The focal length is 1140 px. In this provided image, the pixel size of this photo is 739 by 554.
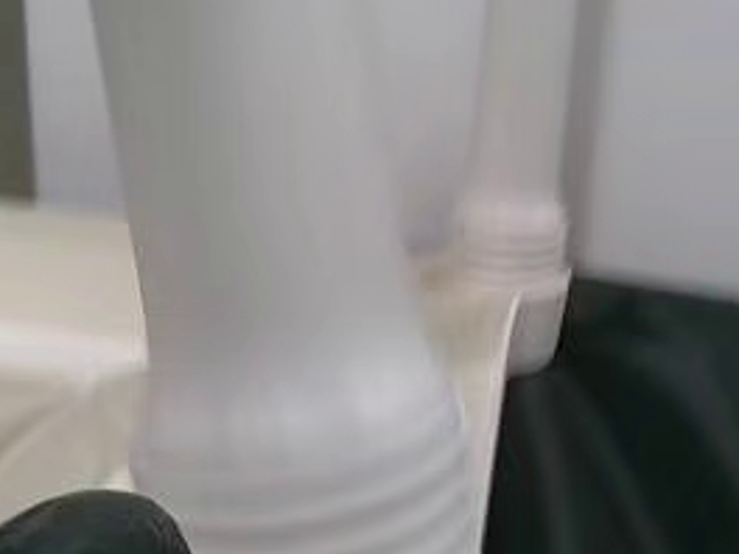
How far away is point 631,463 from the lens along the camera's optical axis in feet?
1.125

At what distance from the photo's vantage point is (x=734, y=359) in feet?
1.361

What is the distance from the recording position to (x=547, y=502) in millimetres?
321

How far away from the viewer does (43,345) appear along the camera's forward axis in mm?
413

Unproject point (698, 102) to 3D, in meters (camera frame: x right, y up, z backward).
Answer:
(0.135, 0.071, -0.467)

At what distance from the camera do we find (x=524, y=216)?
44.1 cm

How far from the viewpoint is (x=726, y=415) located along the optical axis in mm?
373

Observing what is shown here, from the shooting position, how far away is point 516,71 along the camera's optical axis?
17.48 inches

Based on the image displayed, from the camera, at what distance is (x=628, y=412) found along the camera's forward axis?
0.376 m

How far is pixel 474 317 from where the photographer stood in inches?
16.58
